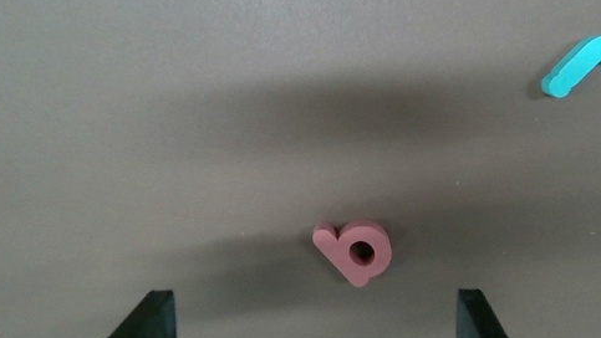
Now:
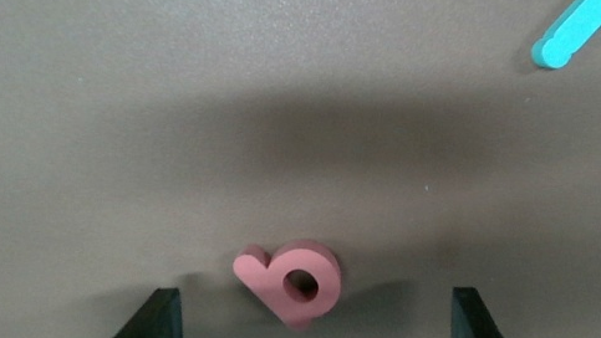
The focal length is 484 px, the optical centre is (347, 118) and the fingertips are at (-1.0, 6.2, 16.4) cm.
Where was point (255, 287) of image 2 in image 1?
[328, 254]
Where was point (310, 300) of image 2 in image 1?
[368, 263]
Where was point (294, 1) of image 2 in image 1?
[364, 41]
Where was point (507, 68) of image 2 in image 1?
[522, 95]
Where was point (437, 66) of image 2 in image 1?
[469, 89]
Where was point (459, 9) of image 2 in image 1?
[488, 50]
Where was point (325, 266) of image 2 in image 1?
[380, 239]
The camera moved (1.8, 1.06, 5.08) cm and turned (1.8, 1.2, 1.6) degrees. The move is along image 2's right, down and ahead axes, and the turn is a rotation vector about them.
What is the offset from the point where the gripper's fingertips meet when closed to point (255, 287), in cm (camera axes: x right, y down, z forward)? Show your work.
Match in image 1: (328, 254)
Lens distortion: small
With the camera's turn undone = (328, 254) rotated by (-1.8, -1.2, -1.6) degrees = (322, 271)
Shift in x = 322 − 255 = 67 px
Pixels from centre = 322 − 347 = -25 px
Depth = (focal length × move right − pixels from centre × move ahead) / shift = (484 × 1.8 − (-25) × 5.08) / 67 = (871.2 − (-127)) / 67 = 998.2 / 67 = 14.9 cm
Right of the camera = (x − centre x) × depth / focal length = (255 − 347) × 14.9 / 484 = -2.8 cm
Down from the camera = (y − centre y) × depth / focal length = (287 − 118) × 14.9 / 484 = 5.2 cm
From the fingertips = (right, down, depth) − fingertips = (-2.8, 5.2, 14.9) − (-1.0, 6.2, 16.4) = (-1.8, -1.0, -1.5) cm
Would closing now pinch that exact spot? maybe
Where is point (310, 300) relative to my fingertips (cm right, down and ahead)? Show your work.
Match in image 1: (368, 263)
Lens distortion: small
With the camera's turn undone = (368, 263) rotated by (-1.8, -1.2, -1.6) degrees = (362, 279)
Shift in x = 362 − 310 = 52 px
Pixels from centre = 362 − 347 = 15 px
Depth = (focal length × move right − pixels from centre × move ahead) / shift = (484 × 1.8 − 15 × 5.08) / 52 = (871.2 − 76.2) / 52 = 795 / 52 = 15.3 cm
Right of the camera = (x − centre x) × depth / focal length = (310 − 347) × 15.3 / 484 = -1.2 cm
Down from the camera = (y − centre y) × depth / focal length = (300 − 118) × 15.3 / 484 = 5.8 cm
From the fingertips = (right, down, depth) − fingertips = (-1.2, 5.8, 15.3) − (-1.0, 6.2, 16.4) = (-0.2, -0.4, -1.1) cm
Would closing now pinch that exact spot? yes
